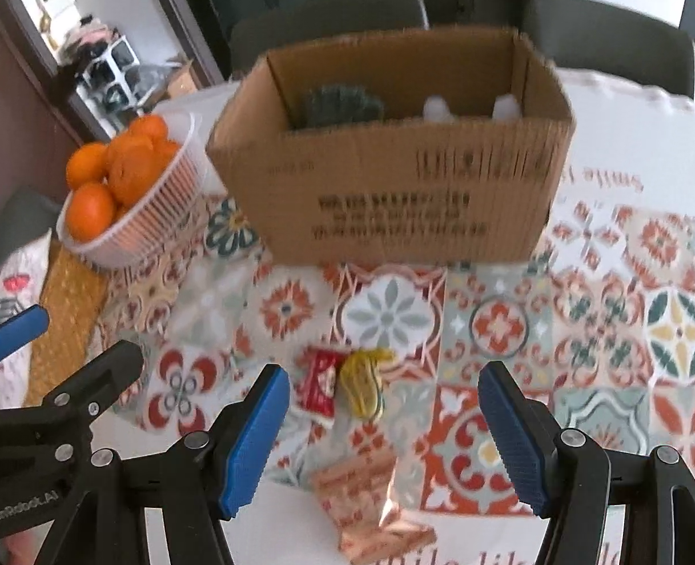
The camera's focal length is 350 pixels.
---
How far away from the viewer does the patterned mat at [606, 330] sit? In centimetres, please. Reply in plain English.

23.4 cm, roughly.

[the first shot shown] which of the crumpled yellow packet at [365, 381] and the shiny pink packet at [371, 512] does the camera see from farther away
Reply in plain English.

It's the crumpled yellow packet.

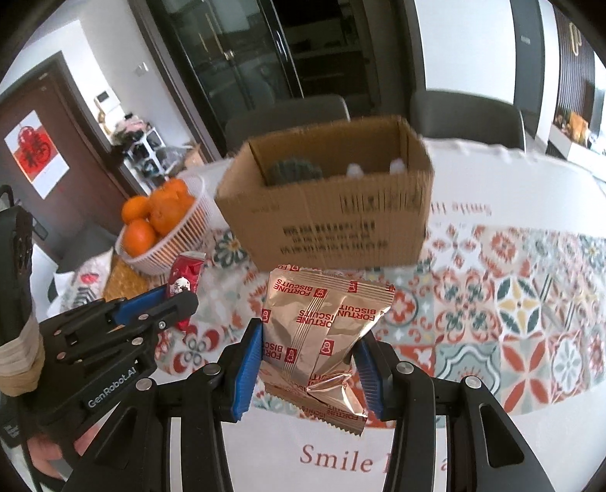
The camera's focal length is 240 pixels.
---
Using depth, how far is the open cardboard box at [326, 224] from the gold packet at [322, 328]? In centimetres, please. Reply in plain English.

Around 16.8 cm, point to point.

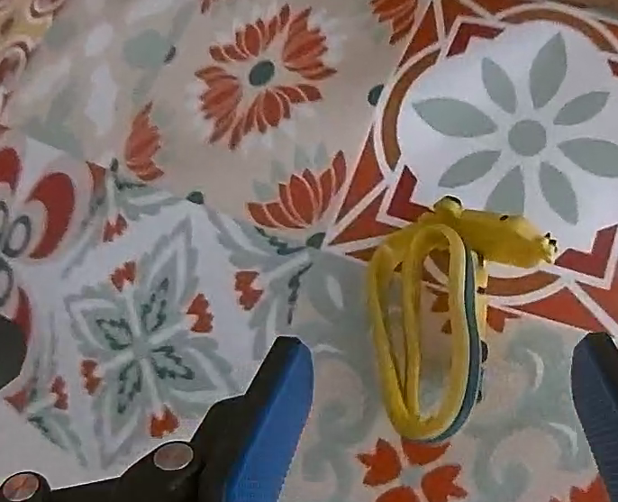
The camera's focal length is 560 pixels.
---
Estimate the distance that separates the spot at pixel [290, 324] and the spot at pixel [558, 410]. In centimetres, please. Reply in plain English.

7.7 cm

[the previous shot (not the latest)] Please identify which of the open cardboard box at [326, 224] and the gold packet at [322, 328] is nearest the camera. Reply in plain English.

The gold packet sits closer.

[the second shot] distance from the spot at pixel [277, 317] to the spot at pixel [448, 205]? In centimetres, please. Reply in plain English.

Estimated: 37.3 cm.

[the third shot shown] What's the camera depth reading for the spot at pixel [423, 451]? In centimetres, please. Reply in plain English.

13.7 cm.

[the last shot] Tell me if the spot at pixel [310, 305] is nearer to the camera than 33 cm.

Yep.

